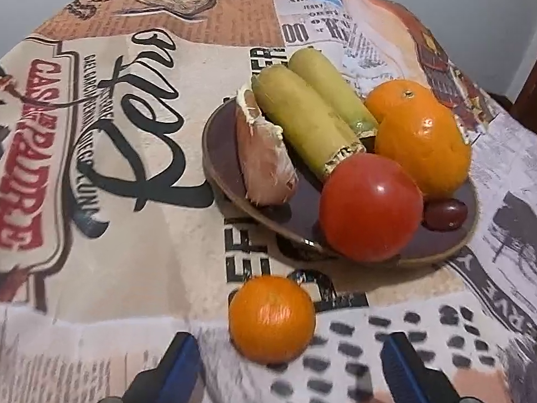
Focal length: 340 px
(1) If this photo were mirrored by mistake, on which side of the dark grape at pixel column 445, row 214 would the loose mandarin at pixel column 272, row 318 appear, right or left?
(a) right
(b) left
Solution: a
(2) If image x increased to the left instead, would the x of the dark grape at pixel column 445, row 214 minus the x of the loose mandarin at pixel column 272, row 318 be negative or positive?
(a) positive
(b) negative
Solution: b
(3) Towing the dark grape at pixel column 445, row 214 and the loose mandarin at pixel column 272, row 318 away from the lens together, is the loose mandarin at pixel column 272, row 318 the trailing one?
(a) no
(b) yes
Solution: b
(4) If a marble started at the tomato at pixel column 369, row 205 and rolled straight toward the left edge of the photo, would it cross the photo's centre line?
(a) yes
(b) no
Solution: a
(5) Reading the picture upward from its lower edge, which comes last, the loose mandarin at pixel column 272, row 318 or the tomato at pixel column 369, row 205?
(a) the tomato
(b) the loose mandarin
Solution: a
